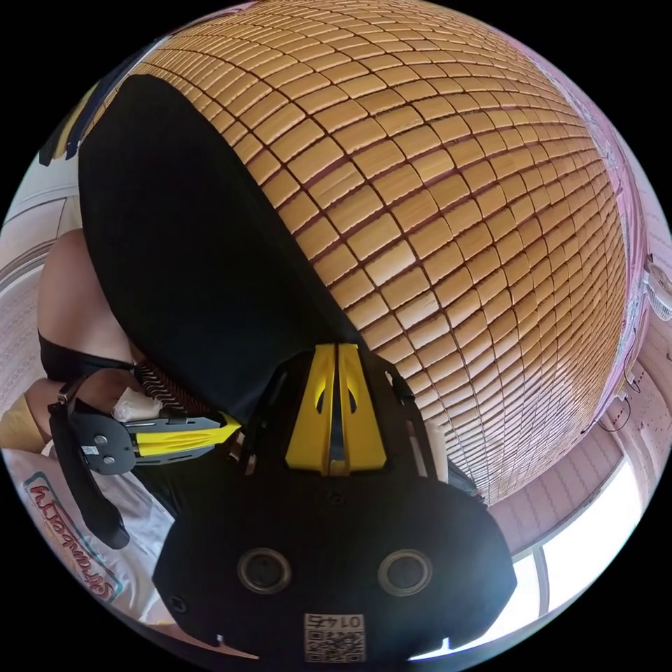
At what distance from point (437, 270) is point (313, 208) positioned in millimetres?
114

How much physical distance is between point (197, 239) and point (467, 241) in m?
0.237

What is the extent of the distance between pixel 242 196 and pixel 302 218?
54mm

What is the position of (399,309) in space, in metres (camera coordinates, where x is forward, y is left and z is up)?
(0.166, -0.054, 0.029)

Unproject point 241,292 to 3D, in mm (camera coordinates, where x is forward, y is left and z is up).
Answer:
(154, 83, 43)

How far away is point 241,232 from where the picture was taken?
0.132 meters

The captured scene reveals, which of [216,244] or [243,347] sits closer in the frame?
[216,244]

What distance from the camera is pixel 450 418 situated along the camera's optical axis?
0.740 ft

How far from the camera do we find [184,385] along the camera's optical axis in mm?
197

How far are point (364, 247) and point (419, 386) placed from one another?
6.02 inches

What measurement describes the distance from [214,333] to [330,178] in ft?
0.558

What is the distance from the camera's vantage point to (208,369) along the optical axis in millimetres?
188

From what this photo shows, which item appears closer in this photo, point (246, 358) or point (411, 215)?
point (411, 215)

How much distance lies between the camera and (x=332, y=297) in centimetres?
15.9

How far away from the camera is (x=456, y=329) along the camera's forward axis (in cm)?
17.3

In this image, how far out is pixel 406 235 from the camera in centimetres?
13.8

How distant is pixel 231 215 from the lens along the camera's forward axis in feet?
0.408

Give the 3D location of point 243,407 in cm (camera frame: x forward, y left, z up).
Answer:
(21.1, 11.3, -7.7)

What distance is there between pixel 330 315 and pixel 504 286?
181mm

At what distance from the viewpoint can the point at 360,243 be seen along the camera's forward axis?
0.141 metres

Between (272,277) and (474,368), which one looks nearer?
(272,277)
